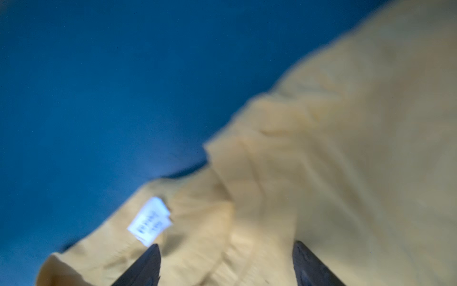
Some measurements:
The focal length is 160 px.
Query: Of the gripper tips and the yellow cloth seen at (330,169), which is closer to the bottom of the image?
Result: the gripper tips
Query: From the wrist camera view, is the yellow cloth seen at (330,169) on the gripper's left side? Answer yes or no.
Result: no
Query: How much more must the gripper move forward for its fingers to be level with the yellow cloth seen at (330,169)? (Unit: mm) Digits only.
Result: 6
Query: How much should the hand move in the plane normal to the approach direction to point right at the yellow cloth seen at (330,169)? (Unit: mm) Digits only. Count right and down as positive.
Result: 54, -43
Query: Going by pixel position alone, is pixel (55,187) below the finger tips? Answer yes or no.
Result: no
